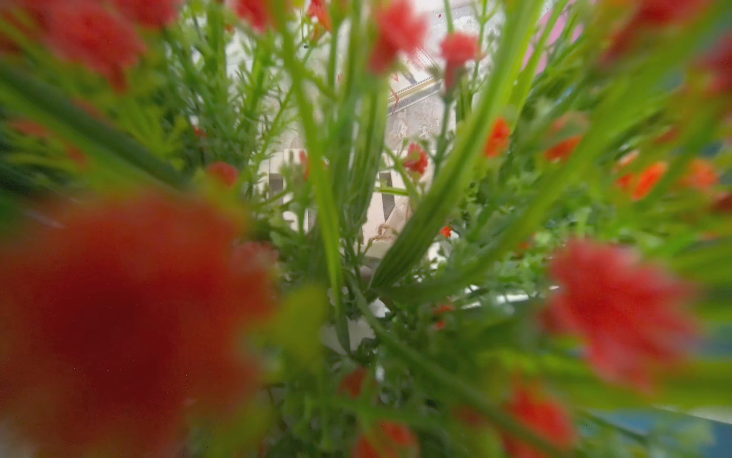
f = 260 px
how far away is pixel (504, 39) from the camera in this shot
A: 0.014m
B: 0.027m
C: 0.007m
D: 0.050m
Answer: D
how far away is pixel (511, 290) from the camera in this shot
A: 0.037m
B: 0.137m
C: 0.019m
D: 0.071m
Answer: D
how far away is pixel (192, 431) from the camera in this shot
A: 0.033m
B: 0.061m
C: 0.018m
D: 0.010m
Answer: B
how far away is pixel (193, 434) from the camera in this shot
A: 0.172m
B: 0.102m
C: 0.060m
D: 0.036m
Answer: C
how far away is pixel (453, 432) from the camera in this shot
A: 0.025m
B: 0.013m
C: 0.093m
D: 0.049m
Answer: C
